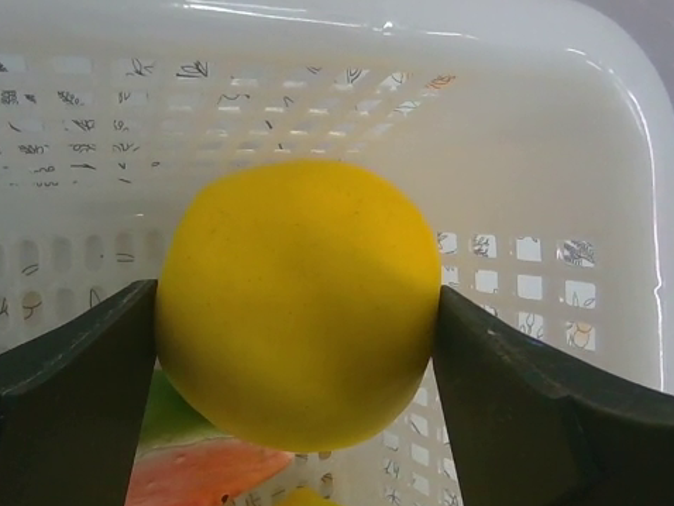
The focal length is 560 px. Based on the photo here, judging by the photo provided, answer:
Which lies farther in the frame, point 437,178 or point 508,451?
point 437,178

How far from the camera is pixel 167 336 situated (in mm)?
126

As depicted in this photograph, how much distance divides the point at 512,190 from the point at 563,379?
0.063 meters

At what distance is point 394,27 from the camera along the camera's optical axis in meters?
0.098

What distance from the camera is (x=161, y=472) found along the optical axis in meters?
0.153

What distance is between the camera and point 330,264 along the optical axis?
11.9 cm

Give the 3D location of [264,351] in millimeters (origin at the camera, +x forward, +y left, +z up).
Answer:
(117, 15, -21)

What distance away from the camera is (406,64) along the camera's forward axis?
0.104 metres

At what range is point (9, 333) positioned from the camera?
16.4cm

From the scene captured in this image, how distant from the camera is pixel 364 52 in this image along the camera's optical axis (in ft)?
0.325

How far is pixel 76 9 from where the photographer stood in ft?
0.256

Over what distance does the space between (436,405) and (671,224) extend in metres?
0.085

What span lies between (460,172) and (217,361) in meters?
0.079

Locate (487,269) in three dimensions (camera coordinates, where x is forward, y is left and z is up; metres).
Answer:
(0.153, -0.040, -0.004)

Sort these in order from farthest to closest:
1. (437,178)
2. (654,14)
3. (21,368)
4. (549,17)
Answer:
1. (654,14)
2. (437,178)
3. (549,17)
4. (21,368)

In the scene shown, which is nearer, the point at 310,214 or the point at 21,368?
the point at 21,368

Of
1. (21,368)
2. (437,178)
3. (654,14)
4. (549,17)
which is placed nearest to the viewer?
(21,368)

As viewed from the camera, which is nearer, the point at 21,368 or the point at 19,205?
the point at 21,368

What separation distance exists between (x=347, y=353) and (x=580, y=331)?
0.058 m

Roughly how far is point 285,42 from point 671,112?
86 mm

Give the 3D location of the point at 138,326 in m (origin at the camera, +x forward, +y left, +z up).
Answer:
(0.125, 0.046, -0.017)

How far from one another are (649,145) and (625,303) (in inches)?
1.37

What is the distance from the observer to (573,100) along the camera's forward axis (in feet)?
0.382
